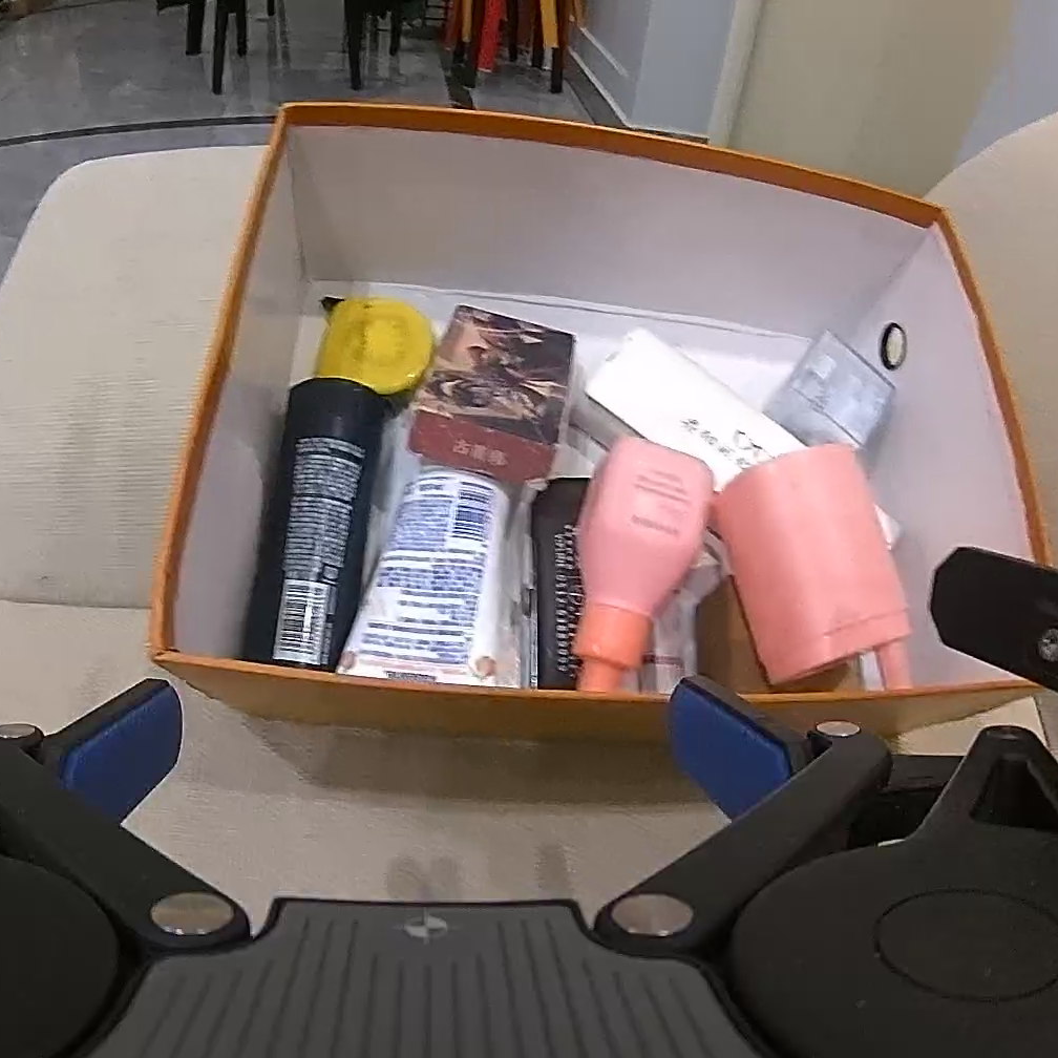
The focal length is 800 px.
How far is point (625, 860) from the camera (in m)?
0.276
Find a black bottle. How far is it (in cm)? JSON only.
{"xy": [322, 513], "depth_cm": 32.3}
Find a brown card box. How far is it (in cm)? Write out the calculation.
Pixel: (495, 400)
Edge pixels: (426, 378), (565, 415)
Size in pixels = √((565 − 426)² + (415 − 378)²) = 144 px
Physical size ≈ 6.1 cm
Distance from the camera = focal length × physical size ÷ size in pixels = 800 × 6.1 ÷ 144 = 33.9 cm
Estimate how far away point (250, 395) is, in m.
0.310
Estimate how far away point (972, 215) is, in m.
0.436
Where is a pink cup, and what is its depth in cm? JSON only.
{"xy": [810, 563], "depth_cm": 25.7}
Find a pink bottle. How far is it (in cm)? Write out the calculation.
Pixel: (637, 540)
Edge pixels: (577, 554), (680, 583)
Size in pixels = √((680 − 577)² + (583 − 554)²) = 107 px
Physical size ≈ 4.0 cm
Distance from the camera = focal length × physical size ÷ size in pixels = 800 × 4.0 ÷ 107 = 29.9 cm
